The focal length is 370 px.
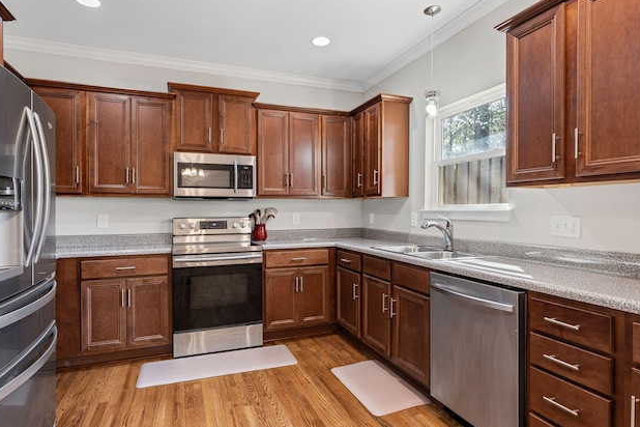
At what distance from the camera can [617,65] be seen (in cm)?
155

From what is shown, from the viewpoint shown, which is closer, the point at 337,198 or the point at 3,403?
the point at 3,403

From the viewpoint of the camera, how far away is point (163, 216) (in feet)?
11.7

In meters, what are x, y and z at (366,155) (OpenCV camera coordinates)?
(0.45, -0.56, 3.64)

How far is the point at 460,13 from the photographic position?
2.77 meters

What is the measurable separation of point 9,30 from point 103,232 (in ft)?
5.89

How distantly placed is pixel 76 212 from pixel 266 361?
2.15m

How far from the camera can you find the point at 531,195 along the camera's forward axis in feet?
7.50

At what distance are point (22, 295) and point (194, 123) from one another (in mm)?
2195

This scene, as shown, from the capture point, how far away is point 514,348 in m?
1.71

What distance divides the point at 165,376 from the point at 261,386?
0.74 m

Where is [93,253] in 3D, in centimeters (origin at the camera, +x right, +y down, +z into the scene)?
(-176, 31, 286)

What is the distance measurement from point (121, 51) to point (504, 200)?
350cm

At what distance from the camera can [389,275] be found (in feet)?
8.89

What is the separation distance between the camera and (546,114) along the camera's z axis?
183 cm

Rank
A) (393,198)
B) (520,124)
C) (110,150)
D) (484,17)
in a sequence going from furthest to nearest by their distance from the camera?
(393,198)
(110,150)
(484,17)
(520,124)

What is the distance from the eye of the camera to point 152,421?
7.07 feet

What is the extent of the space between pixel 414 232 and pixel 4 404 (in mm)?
2917

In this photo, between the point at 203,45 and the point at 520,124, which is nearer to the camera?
the point at 520,124

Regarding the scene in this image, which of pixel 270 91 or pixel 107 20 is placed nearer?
pixel 107 20

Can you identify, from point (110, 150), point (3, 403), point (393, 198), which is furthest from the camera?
point (393, 198)

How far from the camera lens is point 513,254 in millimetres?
2394

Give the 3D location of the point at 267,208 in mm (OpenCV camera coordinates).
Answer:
(-544, -47, 3833)
